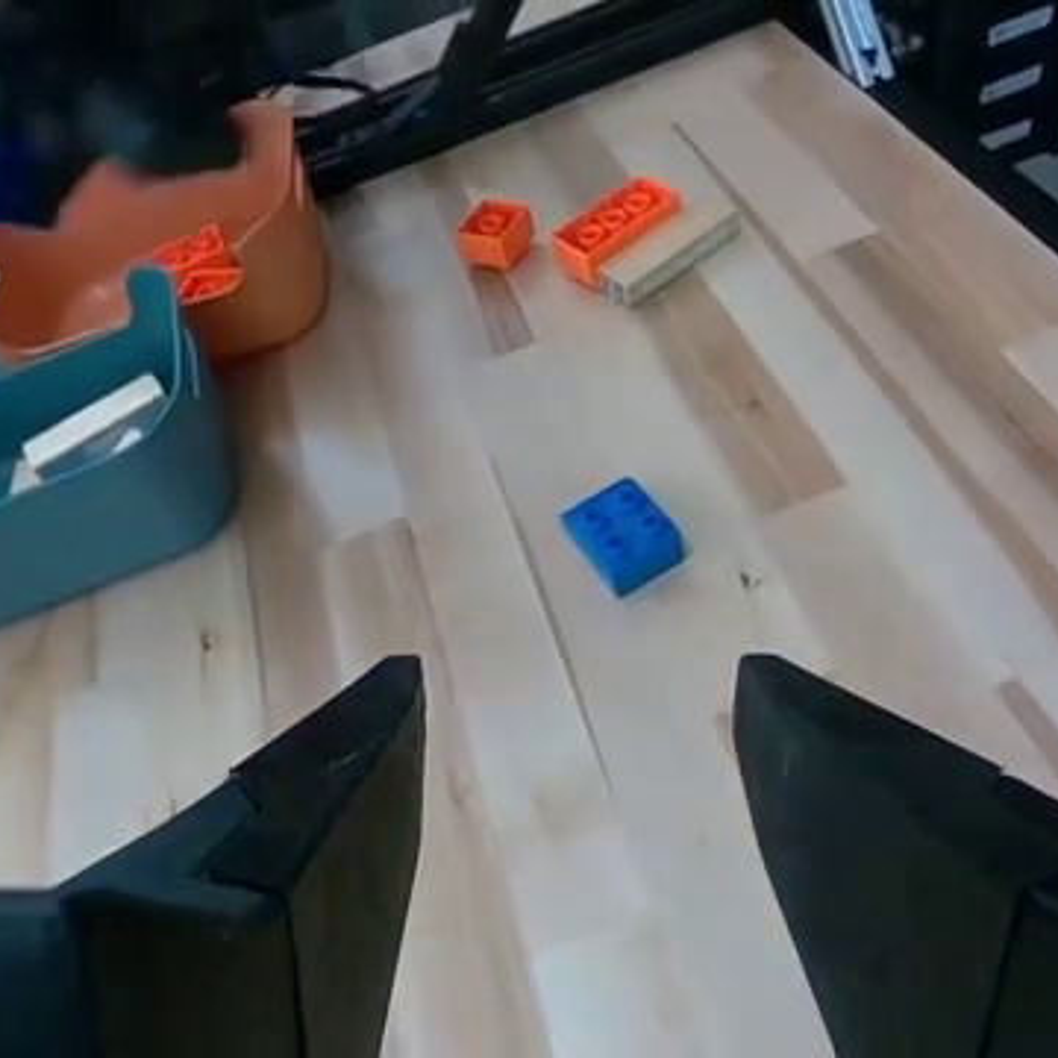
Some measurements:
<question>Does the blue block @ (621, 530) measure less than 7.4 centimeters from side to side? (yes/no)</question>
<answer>yes</answer>
